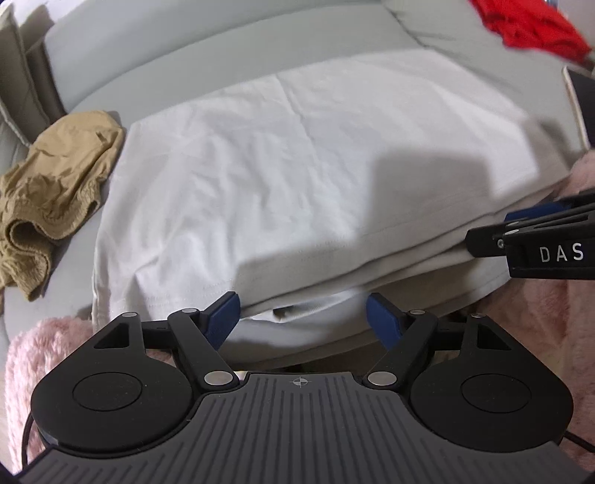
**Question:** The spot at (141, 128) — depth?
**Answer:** Roughly 26.3cm

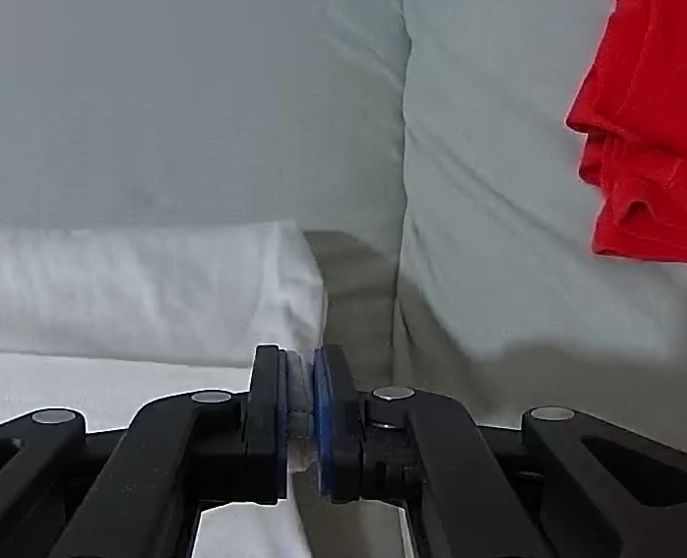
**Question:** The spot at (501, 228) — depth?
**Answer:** Roughly 35.7cm

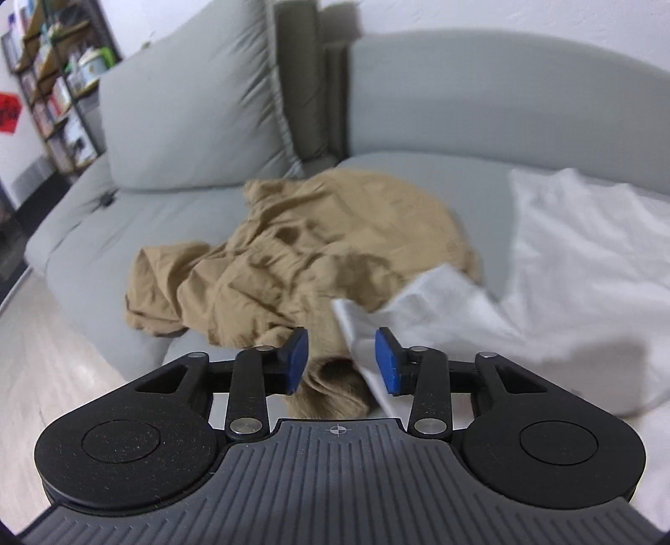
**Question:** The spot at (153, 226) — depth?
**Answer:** Roughly 61.0cm

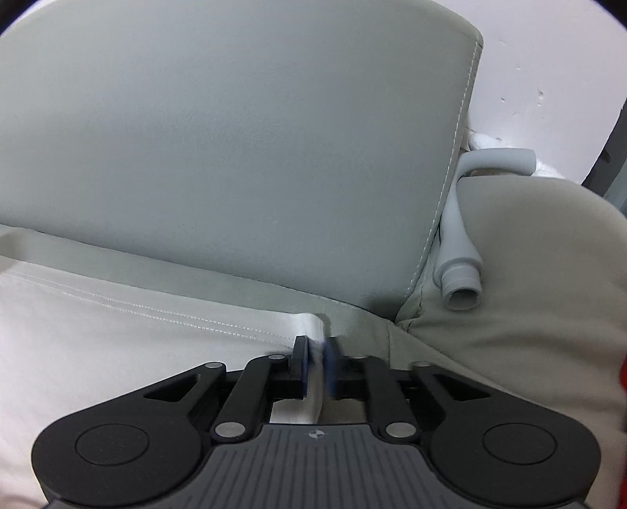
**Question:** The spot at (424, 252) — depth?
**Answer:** Roughly 21.2cm

